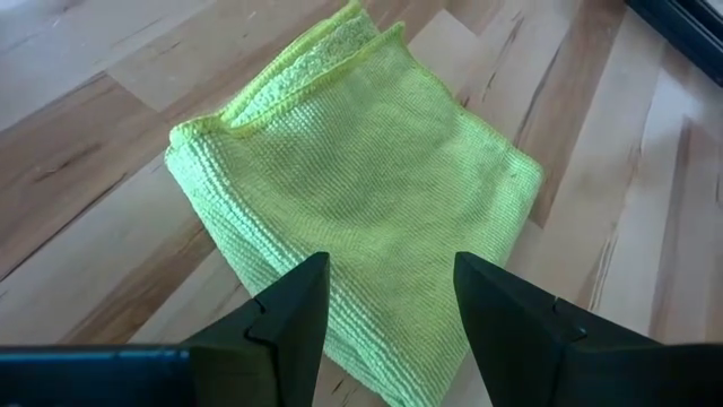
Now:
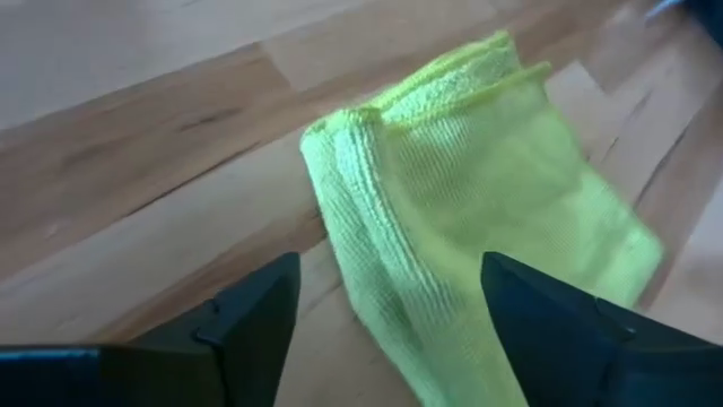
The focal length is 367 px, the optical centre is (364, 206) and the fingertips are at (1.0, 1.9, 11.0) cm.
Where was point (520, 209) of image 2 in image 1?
[397, 170]
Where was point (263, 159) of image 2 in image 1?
[135, 188]
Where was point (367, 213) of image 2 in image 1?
[229, 216]
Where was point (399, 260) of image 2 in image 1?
[269, 250]
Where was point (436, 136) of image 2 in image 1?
[292, 125]
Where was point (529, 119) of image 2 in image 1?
[394, 81]
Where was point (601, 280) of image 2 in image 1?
[489, 212]
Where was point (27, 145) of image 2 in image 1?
out of view
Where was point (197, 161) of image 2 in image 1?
[65, 206]
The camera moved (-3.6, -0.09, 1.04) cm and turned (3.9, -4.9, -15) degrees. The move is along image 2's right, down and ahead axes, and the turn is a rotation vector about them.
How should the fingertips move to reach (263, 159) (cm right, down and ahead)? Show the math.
Match in image 1: (135, 188)
Lens distortion: small
With the camera's turn undone = (135, 188) rotated by (-3.9, 4.9, 15) degrees = (186, 161)
Shift in x = 186 - 263 = -77 px
Pixels from centre = 186 - 364 = -178 px
Depth = (focal length * move right - pixels from centre * move ahead) / shift = (367 * (-3.6) - (-178) * 1.04) / (-77) = (-1321.2 - (-185.12)) / (-77) = -1136.08 / (-77) = 14.8 cm
Right of the camera = (x - centre x) * depth / focal length = (263 - 364) * 14.8 / 367 = -4.1 cm
Down from the camera = (y - centre y) * depth / focal length = (159 - 206) * 14.8 / 367 = -1.9 cm
Offset = (right, down, depth) - fingertips = (-4.1, -1.9, 14.8) - (1.0, 1.9, 11.0) = (-5.1, -3.8, 3.8) cm
Between the fingers? no
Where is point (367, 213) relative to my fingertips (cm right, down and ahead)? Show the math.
Match in image 1: (229, 216)
Lens distortion: small
With the camera's turn undone = (229, 216) rotated by (-3.9, 4.9, 15) degrees = (262, 210)
Shift in x = 262 - 367 = -105 px
Pixels from centre = 262 - 364 = -102 px
Depth = (focal length * move right - pixels from centre * move ahead) / shift = (367 * (-3.6) - (-102) * 1.04) / (-105) = (-1321.2 - (-106.08)) / (-105) = -1215.12 / (-105) = 11.6 cm
Right of the camera = (x - centre x) * depth / focal length = (367 - 364) * 11.6 / 367 = 0.1 cm
Down from the camera = (y - centre y) * depth / focal length = (213 - 206) * 11.6 / 367 = 0.2 cm
Offset = (right, down, depth) - fingertips = (0.1, 0.2, 11.6) - (1.0, 1.9, 11.0) = (-0.9, -1.7, 0.6) cm
Between the fingers? maybe
